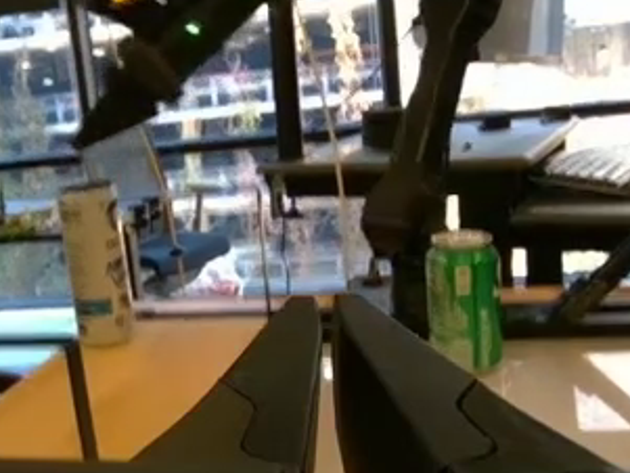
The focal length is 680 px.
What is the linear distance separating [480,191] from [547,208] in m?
0.10

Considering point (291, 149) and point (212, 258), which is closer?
point (291, 149)

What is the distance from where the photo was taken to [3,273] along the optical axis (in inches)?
135.78

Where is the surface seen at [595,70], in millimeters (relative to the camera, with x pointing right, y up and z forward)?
(1291, 776, 3266)

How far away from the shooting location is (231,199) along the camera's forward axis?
3.32 meters

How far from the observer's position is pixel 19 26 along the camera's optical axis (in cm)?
315.6

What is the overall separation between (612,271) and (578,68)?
2.84m

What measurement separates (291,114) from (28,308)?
2.73 meters

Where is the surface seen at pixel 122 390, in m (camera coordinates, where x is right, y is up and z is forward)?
(-0.156, -0.124, 0.539)

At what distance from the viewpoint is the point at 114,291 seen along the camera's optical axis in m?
0.63

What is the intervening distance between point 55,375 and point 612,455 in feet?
1.44

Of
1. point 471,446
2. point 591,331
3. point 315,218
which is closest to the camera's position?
point 471,446

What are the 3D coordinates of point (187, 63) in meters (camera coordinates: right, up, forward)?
(-0.097, 0.131, 0.502)

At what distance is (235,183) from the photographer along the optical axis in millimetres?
3305

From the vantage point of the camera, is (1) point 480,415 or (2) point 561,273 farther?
(2) point 561,273

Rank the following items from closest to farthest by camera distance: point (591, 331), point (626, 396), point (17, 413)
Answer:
1. point (17, 413)
2. point (626, 396)
3. point (591, 331)

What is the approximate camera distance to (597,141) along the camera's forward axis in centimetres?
138.5

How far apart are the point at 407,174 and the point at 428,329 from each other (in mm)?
160

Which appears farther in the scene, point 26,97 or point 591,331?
point 26,97

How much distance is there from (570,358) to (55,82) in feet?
10.19

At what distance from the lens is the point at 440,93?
68.7 centimetres

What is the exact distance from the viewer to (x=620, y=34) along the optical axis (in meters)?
3.23

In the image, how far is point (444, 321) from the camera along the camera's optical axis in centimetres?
63.4
